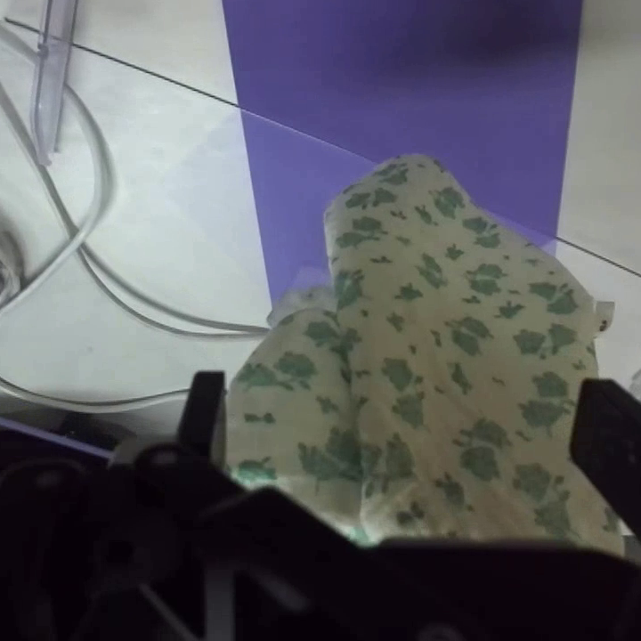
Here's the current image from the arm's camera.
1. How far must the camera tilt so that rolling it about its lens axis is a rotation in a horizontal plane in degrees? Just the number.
34
